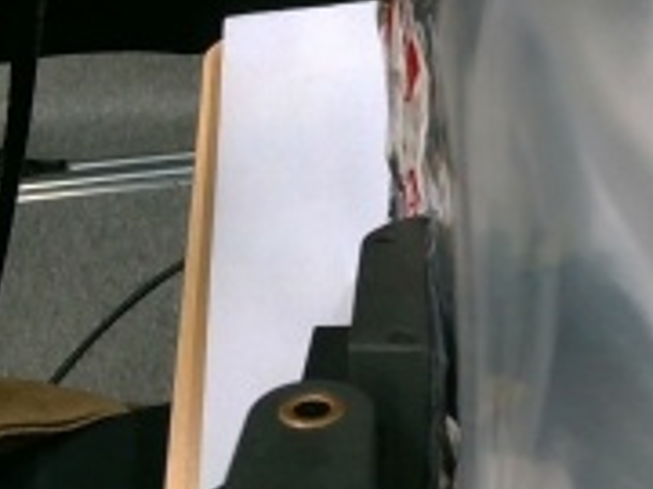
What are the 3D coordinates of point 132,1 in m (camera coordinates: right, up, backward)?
(-0.340, 0.434, -1.444)

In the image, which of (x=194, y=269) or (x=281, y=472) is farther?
(x=194, y=269)

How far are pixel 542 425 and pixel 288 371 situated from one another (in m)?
0.23

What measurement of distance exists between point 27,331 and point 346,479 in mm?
1221

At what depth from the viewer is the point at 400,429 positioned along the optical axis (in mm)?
83

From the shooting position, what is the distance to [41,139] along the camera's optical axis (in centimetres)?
149.6

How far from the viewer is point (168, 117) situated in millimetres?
1503

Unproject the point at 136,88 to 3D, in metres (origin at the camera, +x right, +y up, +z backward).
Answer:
(-0.362, 0.302, -1.571)

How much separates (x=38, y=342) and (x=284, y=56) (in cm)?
87.6

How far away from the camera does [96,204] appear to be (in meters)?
1.36

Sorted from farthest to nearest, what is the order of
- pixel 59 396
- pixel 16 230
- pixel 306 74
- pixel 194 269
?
pixel 16 230 > pixel 59 396 > pixel 306 74 > pixel 194 269

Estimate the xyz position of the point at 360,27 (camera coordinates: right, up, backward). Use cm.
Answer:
(2.1, 12.4, -44.7)

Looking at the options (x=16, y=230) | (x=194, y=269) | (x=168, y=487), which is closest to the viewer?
(x=168, y=487)

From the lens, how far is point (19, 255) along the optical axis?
1306 millimetres

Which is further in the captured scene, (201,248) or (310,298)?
(201,248)

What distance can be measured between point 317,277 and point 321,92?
0.13m

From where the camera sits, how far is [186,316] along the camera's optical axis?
0.34 metres

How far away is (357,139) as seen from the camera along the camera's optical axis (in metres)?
0.39

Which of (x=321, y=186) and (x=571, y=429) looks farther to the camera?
(x=321, y=186)

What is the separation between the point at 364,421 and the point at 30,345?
3.926 feet

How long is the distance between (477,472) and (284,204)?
0.951ft

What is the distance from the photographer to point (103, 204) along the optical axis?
136.1 centimetres

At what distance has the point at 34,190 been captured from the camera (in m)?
1.40
